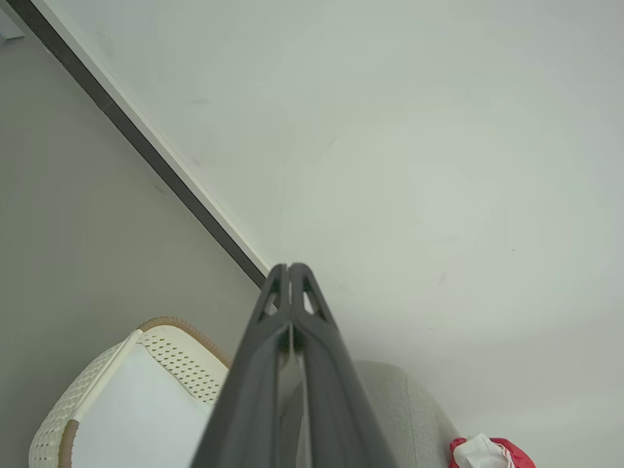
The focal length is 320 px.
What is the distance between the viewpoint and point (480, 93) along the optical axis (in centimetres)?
57.8

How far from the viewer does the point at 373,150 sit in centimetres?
64.9

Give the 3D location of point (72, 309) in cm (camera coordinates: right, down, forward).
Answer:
(-36.8, 11.5, 44.6)

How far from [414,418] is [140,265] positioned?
0.595 meters

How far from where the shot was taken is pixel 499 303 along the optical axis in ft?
2.730

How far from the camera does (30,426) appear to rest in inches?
13.58

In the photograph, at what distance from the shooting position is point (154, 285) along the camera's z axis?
1.947ft

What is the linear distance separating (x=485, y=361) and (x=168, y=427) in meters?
0.898

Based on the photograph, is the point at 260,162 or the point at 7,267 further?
the point at 260,162

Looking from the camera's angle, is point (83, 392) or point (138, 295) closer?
point (83, 392)

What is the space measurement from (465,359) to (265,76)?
0.940m

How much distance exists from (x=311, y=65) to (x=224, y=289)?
20.67 inches

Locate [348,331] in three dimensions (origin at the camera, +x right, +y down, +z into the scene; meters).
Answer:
(0.110, 0.295, 0.958)

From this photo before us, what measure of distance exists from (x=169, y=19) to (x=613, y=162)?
33.37 inches

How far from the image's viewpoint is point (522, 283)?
790mm

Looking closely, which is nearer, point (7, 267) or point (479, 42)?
point (7, 267)

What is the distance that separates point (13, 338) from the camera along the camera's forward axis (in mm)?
366

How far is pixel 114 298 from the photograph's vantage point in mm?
512

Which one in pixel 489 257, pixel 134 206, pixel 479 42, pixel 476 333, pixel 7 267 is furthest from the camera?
pixel 476 333

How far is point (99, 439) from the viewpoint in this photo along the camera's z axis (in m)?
0.359

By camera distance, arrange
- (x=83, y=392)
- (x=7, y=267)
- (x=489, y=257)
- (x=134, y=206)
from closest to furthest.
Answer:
(x=83, y=392)
(x=7, y=267)
(x=134, y=206)
(x=489, y=257)

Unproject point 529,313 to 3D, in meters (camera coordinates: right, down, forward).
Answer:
(0.554, 0.204, 0.840)

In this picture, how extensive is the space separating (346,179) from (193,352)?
44.9cm
